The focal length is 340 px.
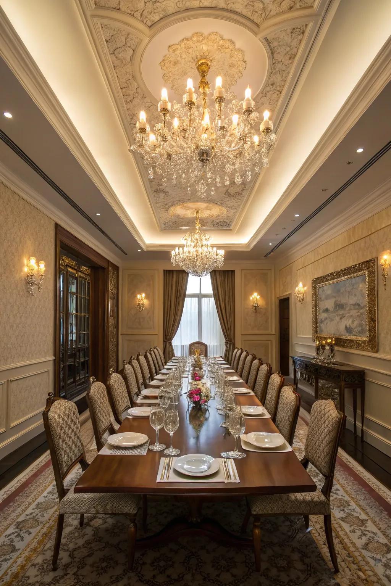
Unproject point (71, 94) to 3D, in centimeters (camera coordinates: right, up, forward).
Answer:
(-105, 169, 290)

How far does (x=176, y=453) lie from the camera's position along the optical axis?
1.85 meters

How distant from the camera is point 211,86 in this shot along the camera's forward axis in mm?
2938

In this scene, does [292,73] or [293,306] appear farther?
[293,306]

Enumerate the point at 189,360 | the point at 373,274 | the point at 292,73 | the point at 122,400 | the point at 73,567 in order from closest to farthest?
the point at 73,567 → the point at 292,73 → the point at 122,400 → the point at 373,274 → the point at 189,360

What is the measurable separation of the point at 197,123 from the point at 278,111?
97 centimetres

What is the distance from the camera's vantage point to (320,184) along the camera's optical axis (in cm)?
381

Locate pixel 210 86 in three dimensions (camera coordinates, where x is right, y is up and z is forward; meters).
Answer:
(0.13, 1.78, 2.94)

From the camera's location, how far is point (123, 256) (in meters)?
8.09

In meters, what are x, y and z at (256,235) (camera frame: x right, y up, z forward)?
(1.17, 1.10, 6.59)

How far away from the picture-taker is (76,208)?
15.3 feet

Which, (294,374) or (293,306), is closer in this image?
(294,374)

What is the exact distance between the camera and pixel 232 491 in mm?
1492

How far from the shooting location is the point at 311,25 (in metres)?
2.21

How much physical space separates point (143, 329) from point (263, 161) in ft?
20.7

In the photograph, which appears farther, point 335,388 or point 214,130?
point 335,388

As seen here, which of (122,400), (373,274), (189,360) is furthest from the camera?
(189,360)

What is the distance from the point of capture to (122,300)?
8508 mm

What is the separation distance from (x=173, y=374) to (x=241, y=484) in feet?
6.58

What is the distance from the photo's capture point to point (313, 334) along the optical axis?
601 centimetres

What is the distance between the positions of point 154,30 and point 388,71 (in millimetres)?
1538

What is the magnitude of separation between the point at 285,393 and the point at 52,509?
6.28 ft

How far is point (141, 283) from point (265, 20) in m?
6.75
